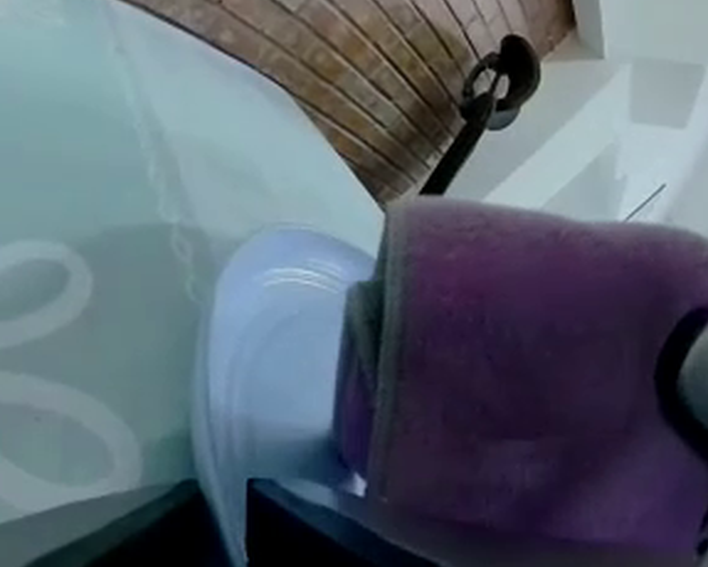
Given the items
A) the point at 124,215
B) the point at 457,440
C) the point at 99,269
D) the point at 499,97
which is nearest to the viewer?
the point at 457,440

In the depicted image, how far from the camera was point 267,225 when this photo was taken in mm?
253

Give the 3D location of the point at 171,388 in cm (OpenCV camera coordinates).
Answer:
(-6.4, 3.8, 11.9)

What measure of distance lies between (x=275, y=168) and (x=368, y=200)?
0.21 meters

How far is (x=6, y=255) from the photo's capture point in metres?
0.09

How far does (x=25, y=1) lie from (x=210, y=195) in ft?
0.90

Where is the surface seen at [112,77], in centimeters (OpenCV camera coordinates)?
(-17.1, -16.4, 22.2)

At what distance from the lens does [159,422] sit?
0.11 metres

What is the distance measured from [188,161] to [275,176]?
0.342 feet

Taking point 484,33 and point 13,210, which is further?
point 484,33

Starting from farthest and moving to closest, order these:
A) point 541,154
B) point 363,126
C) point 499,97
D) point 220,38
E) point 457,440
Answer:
point 541,154, point 363,126, point 499,97, point 220,38, point 457,440

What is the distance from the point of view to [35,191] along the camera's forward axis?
11.5 centimetres

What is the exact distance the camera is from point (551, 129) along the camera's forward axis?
101.8 centimetres

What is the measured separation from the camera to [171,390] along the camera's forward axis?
11.8cm

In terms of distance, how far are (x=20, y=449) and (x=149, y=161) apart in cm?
17.7

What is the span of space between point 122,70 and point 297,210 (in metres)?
0.19

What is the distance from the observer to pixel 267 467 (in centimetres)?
12.4

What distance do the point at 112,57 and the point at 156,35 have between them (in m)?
0.16

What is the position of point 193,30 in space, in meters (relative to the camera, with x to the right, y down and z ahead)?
(-0.221, -0.405, 0.483)

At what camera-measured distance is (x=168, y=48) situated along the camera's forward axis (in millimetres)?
358

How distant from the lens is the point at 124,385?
104 mm

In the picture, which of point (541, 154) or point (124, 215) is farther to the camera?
point (541, 154)
